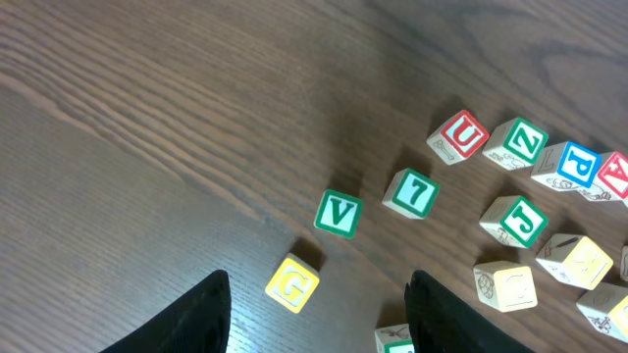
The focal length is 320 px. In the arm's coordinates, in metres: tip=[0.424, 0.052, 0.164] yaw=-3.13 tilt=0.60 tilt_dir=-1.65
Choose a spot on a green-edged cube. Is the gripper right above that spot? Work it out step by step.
Green-edged cube: pixel (339, 214)
Spot straight below the gripper: (301, 247)
Error right in the image ≈ 0.027 m
Error up in the image ≈ 0.027 m
Image right, in the arm's axes = (cos(yaw), sin(yaw)) = (cos(-3.13), sin(-3.13)) = (-1.000, -0.012)
Image up, in the arm's axes = (-sin(yaw), cos(yaw)) = (0.012, -1.000)
Move = error right × image right + error up × image up = 0.027 × (-1.000, -0.012) + 0.027 × (0.012, -1.000) = (-0.027, -0.027) m
Target = tip + move = (0.424, 0.052) + (-0.027, -0.027) = (0.397, 0.025) m
Length of the move = √((-0.027)² + (-0.027)²) = 0.038 m
Lined up (within 0.02 m)? 0.038 ≥ 0.02, so no
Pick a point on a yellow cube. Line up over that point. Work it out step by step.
Yellow cube: pixel (292, 283)
Spot straight below the gripper: (301, 247)
Error right in the image ≈ -0.006 m
Error up in the image ≈ -0.024 m
Image right, in the arm's axes = (cos(yaw), sin(yaw)) = (cos(-3.13), sin(-3.13)) = (-1.000, -0.012)
Image up, in the arm's axes = (-sin(yaw), cos(yaw)) = (0.012, -1.000)
Move = error right × image right + error up × image up = -0.006 × (-1.000, -0.012) + (-0.024) × (0.012, -1.000) = (0.006, 0.024) m
Target = tip + move = (0.424, 0.052) + (0.006, 0.024) = (0.430, 0.076) m
Length of the move = √(0.006² + 0.024²) = 0.025 m
Lined up before moving (within 0.02 m)? 0.025 ≥ 0.02, so no
